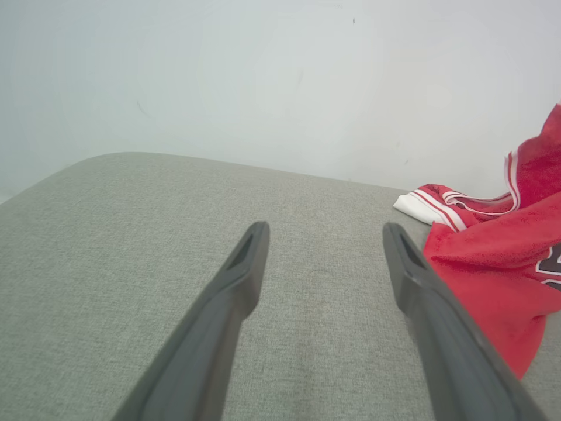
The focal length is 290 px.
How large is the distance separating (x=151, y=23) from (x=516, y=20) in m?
0.69

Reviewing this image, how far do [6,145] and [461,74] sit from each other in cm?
101.5

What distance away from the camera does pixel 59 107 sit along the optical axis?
0.65m

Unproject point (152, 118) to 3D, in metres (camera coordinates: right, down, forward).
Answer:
(-0.269, -0.196, 0.640)

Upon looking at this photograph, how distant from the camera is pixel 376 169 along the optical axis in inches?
25.17

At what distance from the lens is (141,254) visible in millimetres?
266

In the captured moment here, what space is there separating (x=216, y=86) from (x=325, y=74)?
22.0 cm

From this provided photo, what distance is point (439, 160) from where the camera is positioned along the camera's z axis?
613 millimetres

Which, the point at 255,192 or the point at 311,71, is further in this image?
the point at 311,71

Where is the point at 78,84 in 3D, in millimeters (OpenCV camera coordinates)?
(-412, -258, 624)

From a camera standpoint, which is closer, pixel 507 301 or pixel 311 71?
pixel 507 301

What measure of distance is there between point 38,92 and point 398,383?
828 millimetres

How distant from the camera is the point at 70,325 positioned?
0.675 feet

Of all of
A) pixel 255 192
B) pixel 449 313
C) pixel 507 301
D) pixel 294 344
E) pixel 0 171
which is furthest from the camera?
pixel 0 171

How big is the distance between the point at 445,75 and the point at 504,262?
44.7 centimetres

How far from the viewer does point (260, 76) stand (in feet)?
1.90

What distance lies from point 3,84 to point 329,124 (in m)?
0.69

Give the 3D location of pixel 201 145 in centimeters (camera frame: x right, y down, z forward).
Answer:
(-17.3, -14.3, 65.8)

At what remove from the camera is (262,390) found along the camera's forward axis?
0.577 ft

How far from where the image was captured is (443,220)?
0.33 metres

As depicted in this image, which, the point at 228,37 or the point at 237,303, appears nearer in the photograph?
the point at 237,303

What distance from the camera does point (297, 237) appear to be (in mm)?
297

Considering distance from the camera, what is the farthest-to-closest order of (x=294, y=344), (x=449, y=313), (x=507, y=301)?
(x=507, y=301)
(x=294, y=344)
(x=449, y=313)
